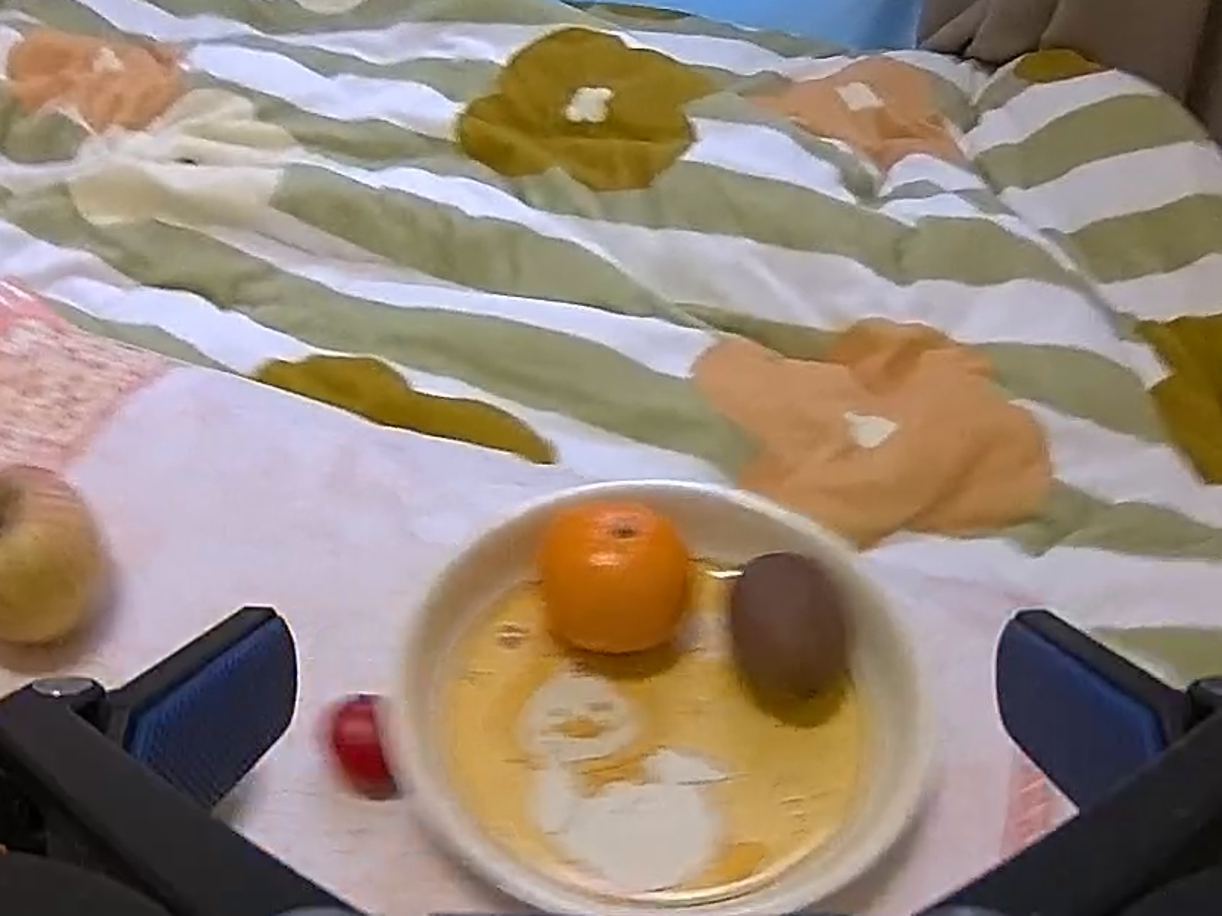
Prompt: With fingers that open to 0.08m, is the orange seen at (616, 572) narrow enough for the gripper to close around it? (yes/no)
Response: Yes.

Prompt: As the camera sees it, how much left or right, up or down, and forward or back does the orange seen at (616, 572) need to travel to get to the bowl seen at (731, 525)?
Response: Right: 0.047m, then up: 0.010m, then forward: 0.051m.

